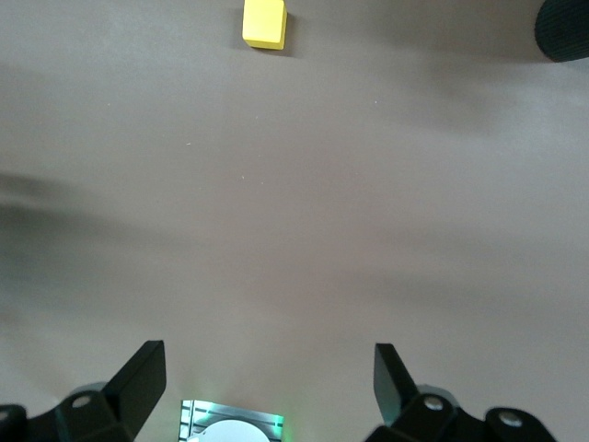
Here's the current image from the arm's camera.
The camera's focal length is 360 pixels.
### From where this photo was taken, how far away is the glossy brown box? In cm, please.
glossy brown box not visible

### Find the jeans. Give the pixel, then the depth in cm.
jeans not found

